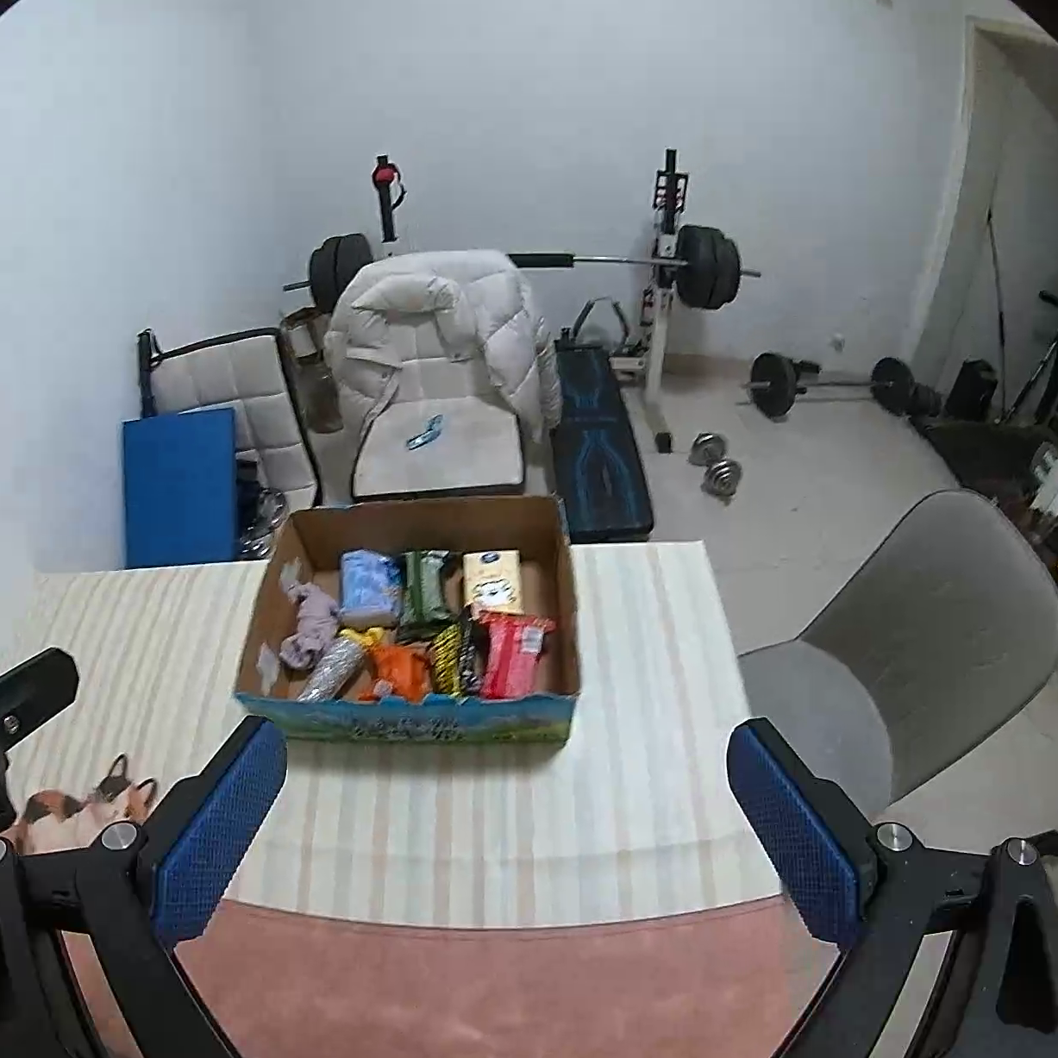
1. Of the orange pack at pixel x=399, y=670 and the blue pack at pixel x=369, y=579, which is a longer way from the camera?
blue pack
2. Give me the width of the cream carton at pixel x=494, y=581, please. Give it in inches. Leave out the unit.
2.5
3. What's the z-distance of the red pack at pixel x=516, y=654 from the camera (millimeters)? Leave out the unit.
529
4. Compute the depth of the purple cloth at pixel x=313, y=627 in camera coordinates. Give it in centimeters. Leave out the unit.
56.6
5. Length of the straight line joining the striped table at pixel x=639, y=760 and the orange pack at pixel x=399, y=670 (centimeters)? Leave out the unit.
26.1
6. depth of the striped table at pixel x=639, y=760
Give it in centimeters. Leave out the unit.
50.5
